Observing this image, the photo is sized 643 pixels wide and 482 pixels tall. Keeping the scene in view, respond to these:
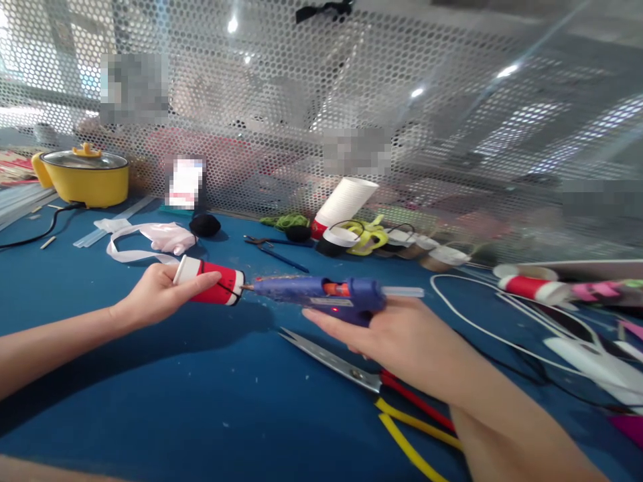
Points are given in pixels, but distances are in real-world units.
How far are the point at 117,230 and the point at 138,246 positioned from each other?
0.068m

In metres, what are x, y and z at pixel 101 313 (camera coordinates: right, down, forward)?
(-0.187, 0.091, 0.133)

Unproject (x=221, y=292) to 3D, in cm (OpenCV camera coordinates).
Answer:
(-9.9, 7.5, 21.1)

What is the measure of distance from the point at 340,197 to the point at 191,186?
343mm

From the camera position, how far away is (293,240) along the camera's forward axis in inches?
21.75

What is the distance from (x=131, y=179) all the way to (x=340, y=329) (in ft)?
2.115

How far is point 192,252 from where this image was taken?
1.173 feet

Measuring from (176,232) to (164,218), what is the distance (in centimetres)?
17.2

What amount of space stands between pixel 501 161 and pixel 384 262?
1738mm

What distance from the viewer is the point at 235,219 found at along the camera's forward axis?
544 mm

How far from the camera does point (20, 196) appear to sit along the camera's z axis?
23.1cm

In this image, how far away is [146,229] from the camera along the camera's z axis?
27.6 centimetres

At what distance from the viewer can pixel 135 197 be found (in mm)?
438

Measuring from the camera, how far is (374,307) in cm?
17.9

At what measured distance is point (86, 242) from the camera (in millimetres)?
241

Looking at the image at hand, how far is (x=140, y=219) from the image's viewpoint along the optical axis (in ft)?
1.212

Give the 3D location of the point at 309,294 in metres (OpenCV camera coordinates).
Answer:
(-0.010, 0.056, 0.184)

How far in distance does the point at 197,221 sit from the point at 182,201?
4.75 inches
